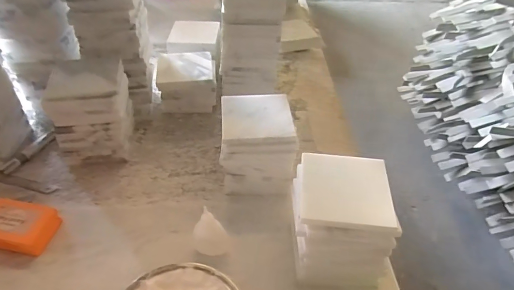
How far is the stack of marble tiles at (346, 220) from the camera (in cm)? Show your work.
Opposite edges: (344, 155), (344, 286)
Actual size: about 16.0 cm
Size in the image = 286 - 155 = 131 px
Focal length: about 360 px
Distance from the camera = focal length * actual size / size in the image = 360 * 16.0 / 131 = 44.0 cm
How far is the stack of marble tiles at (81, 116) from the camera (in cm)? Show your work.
Opposite edges: (79, 59), (79, 161)
Actual size: about 16.9 cm
Size in the image = 161 - 59 = 102 px
Distance from the camera = focal length * actual size / size in the image = 360 * 16.9 / 102 = 59.6 cm
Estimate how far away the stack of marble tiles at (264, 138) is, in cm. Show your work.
Opposite edges: (259, 94), (259, 194)
Actual size: about 15.3 cm
Size in the image = 194 - 94 = 100 px
Distance from the camera = focal length * actual size / size in the image = 360 * 15.3 / 100 = 55.1 cm
